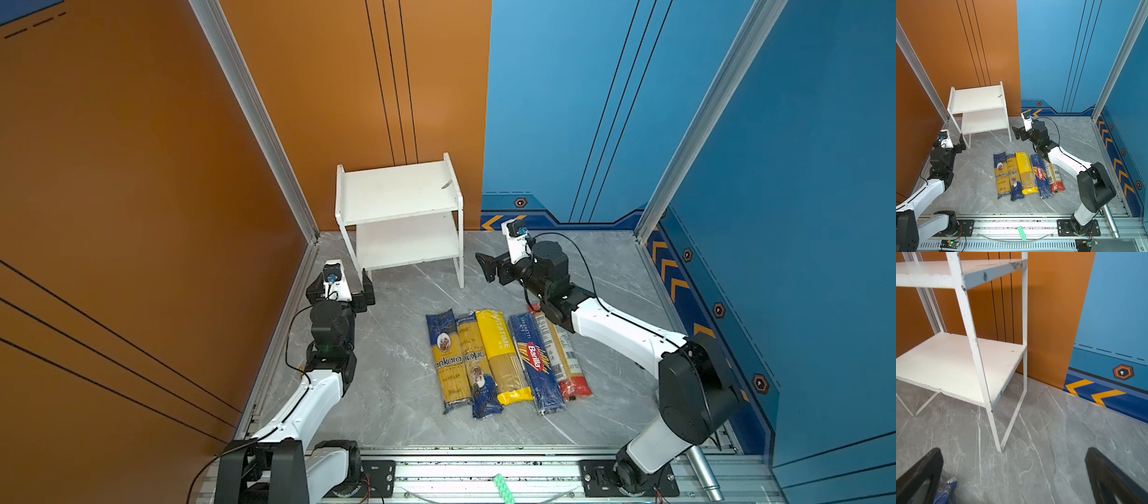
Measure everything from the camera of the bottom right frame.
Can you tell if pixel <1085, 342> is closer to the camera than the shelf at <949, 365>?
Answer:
no
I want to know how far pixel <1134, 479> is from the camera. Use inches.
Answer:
12.1
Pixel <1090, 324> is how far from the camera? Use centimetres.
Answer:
35.7
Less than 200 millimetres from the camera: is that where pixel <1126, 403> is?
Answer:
no
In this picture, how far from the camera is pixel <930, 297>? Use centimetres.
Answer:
57.8
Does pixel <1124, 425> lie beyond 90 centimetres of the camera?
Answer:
no
